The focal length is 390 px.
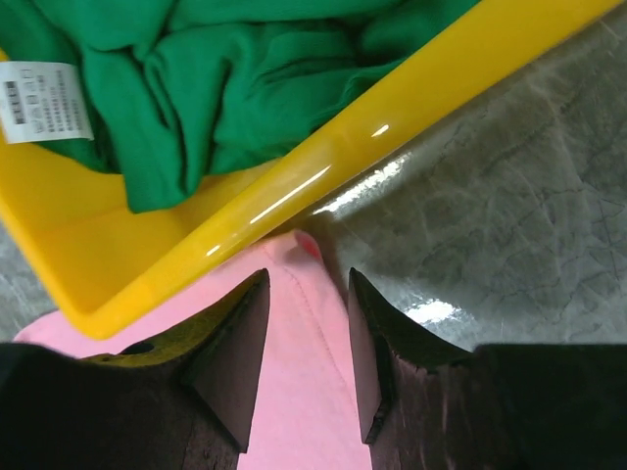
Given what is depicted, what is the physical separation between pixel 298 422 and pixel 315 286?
0.287 ft

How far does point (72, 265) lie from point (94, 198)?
1.33 inches

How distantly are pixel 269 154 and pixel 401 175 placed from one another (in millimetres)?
47

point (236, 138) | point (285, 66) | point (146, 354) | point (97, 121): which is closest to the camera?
point (146, 354)

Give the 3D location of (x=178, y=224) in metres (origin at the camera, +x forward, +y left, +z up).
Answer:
(0.191, 0.070, 0.004)

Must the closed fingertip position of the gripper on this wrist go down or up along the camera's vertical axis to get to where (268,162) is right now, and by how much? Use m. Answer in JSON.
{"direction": "up", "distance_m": 0.047}

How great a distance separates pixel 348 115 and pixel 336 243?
9.0 cm

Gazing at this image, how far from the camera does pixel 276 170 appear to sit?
0.09 meters

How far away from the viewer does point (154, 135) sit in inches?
5.71

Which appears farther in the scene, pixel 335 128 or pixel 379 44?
pixel 379 44

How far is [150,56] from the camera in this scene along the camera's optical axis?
0.13 m

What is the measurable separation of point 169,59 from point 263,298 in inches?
3.41

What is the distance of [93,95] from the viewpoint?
5.90 inches

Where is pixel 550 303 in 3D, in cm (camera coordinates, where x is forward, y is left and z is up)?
(13.0, -7.8, -2.4)

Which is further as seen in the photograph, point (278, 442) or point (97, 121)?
point (278, 442)

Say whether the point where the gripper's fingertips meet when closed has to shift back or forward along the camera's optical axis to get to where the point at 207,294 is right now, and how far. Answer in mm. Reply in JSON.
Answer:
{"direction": "forward", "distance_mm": 59}

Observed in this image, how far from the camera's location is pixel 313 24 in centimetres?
10.4

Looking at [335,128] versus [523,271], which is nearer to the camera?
[335,128]

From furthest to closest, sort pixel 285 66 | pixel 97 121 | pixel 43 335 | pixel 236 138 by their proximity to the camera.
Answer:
pixel 43 335 → pixel 97 121 → pixel 236 138 → pixel 285 66

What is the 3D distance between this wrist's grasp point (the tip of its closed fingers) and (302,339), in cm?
4.9

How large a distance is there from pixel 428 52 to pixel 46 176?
16.5 centimetres

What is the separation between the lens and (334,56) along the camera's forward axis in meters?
0.10

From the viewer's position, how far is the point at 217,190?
0.579ft

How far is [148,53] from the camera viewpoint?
0.13 metres

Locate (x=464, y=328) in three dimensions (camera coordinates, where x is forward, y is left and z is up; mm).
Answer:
(146, -55, -36)

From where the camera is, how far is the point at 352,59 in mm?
106

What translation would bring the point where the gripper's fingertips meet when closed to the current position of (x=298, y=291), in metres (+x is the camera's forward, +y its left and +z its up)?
(0.028, 0.005, -0.008)
